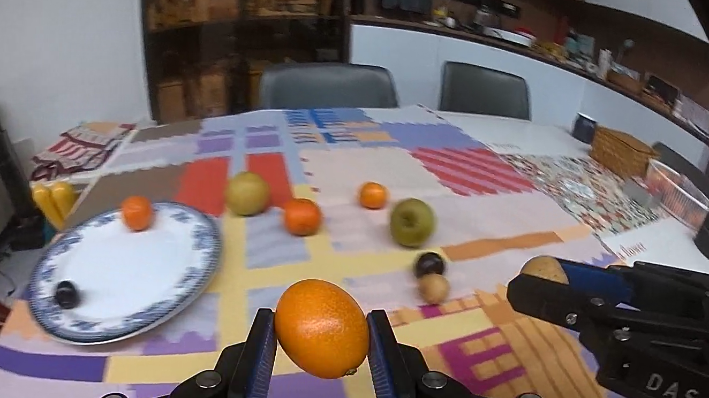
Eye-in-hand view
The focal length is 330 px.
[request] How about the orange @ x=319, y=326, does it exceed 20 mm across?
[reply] Yes
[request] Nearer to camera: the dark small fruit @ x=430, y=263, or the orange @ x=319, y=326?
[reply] The orange
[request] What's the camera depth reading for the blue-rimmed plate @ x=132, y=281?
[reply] Roughly 274 mm
